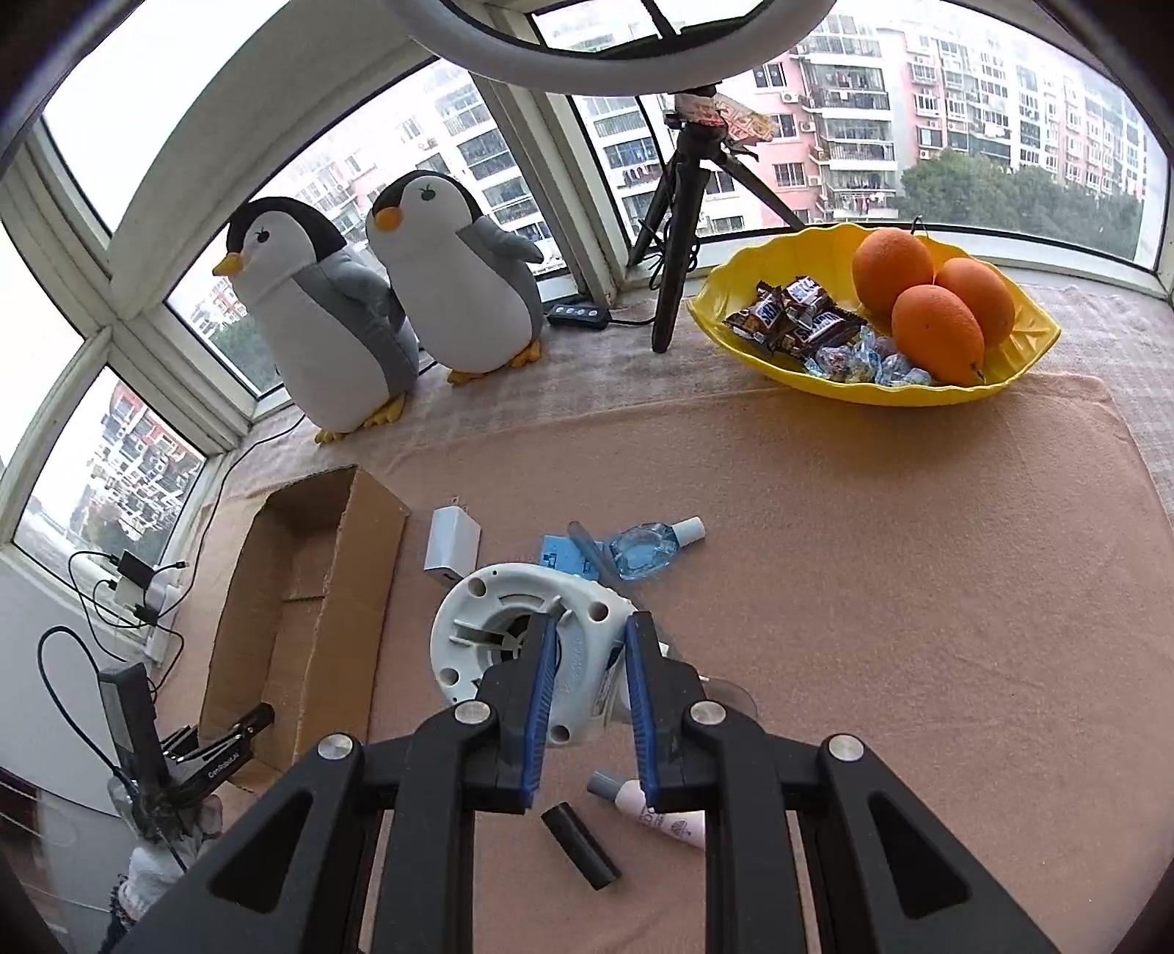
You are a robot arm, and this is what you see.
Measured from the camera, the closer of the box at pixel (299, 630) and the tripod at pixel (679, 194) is the tripod.
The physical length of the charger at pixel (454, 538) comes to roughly 5cm.
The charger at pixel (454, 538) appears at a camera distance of 29cm.
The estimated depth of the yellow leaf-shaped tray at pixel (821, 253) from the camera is 32cm.
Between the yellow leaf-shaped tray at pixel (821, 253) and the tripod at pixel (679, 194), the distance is 15cm.
